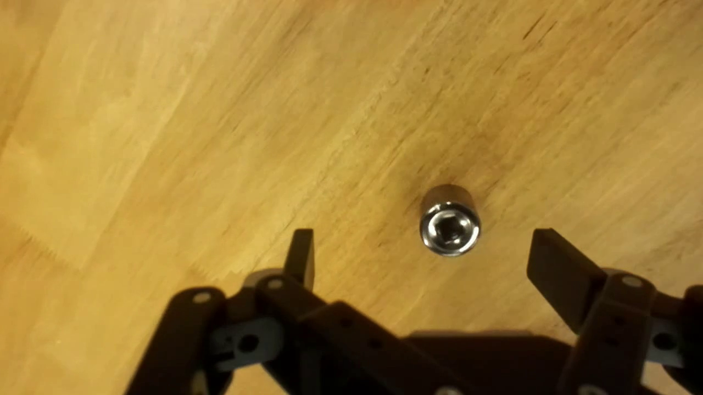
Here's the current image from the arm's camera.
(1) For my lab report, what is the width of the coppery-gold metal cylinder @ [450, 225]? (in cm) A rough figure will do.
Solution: 3 centimeters
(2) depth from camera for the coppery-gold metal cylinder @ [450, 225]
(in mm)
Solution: 190 millimeters
